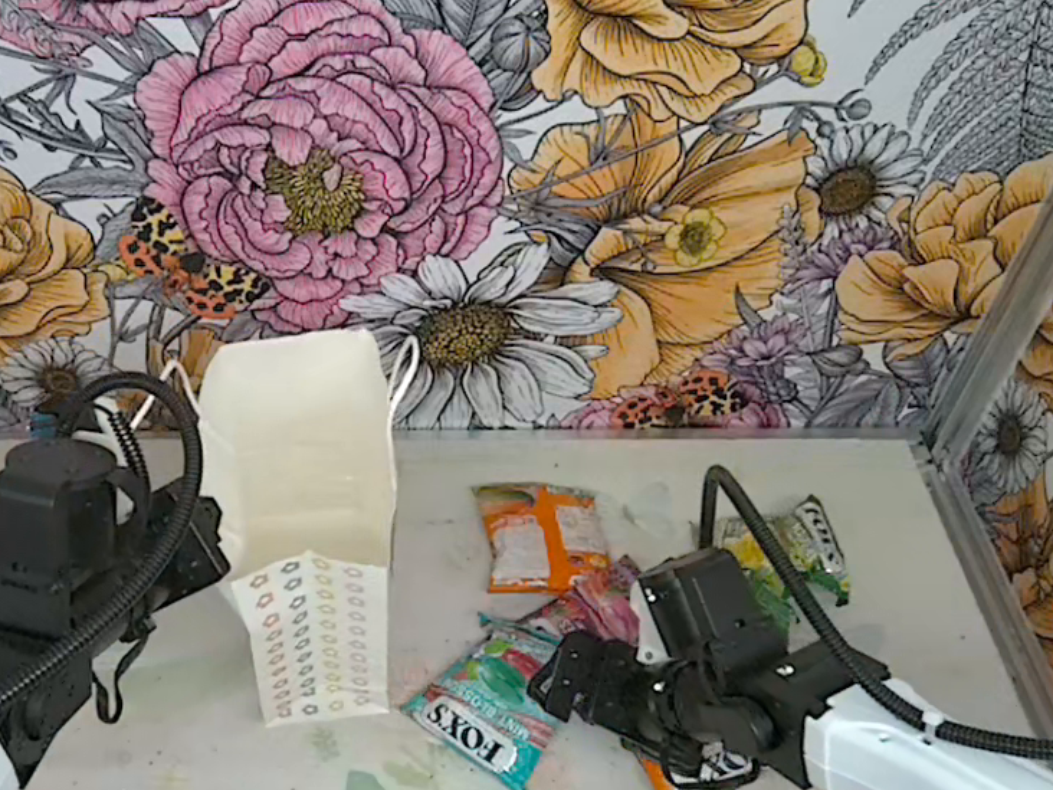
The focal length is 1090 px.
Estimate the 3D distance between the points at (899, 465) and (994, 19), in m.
0.48
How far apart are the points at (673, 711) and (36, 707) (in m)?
0.42
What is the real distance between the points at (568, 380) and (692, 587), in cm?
56.9
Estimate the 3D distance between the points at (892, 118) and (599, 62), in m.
0.28
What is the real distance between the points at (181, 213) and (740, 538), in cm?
63.8
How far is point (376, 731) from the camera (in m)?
0.99
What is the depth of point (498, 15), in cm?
92.0
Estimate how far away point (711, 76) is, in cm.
96.1
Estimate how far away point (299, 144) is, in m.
1.00
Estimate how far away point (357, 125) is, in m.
0.99
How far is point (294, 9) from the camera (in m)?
0.91
